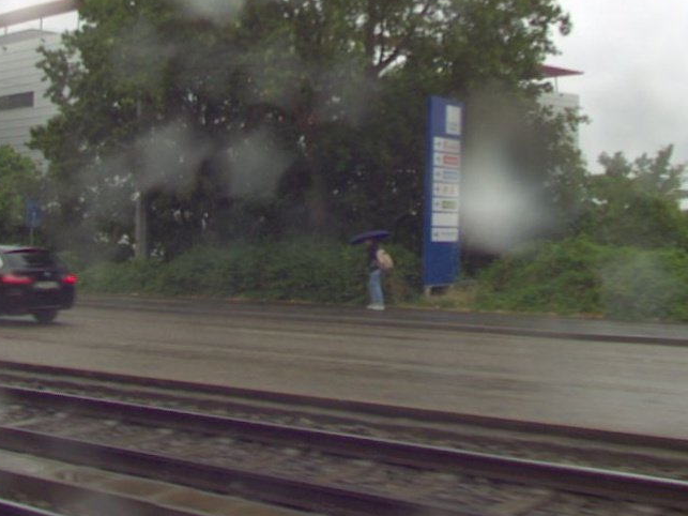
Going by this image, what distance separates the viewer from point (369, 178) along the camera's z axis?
27771 millimetres

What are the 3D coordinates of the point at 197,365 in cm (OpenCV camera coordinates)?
(-193, 137, 1397)

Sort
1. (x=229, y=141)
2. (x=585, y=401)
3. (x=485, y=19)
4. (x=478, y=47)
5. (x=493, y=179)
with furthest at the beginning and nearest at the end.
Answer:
(x=229, y=141) > (x=493, y=179) > (x=478, y=47) > (x=485, y=19) > (x=585, y=401)

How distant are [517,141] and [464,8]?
6430 mm

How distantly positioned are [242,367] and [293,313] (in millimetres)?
12735

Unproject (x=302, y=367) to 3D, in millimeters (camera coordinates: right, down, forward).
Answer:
(-566, 1367, 13885)

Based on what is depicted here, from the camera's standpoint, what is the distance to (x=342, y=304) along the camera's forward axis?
25314 millimetres

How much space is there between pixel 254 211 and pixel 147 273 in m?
4.10

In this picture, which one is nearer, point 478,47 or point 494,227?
point 478,47

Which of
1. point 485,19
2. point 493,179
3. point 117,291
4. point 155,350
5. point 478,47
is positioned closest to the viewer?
point 155,350

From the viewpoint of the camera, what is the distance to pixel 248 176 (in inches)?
1234

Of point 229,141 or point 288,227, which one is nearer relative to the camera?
point 288,227

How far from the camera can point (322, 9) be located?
2189cm

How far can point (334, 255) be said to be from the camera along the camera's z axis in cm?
2658

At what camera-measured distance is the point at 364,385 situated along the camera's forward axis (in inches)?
466

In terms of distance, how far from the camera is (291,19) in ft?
77.9

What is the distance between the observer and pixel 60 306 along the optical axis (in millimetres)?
17539

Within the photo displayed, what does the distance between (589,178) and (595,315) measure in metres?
7.56

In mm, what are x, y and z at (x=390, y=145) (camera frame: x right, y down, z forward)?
(1183, -2926, 28606)

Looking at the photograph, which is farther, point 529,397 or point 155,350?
point 155,350

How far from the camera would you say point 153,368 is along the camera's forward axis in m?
13.1

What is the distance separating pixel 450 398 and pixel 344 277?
1464cm

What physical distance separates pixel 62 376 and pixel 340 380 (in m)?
3.19
